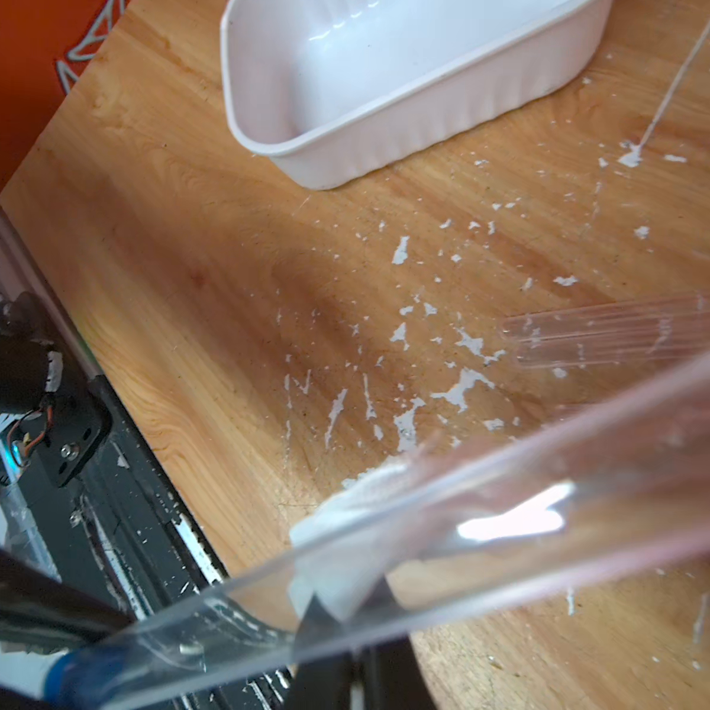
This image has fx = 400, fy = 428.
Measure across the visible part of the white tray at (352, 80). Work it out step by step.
True size ≈ 21.0 cm
Opposite edges: (225, 94), (544, 94)
Size in pixels = 544 − 225 = 319 px
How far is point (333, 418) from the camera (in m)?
0.264
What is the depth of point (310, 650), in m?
0.068
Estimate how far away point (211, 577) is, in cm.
27.4
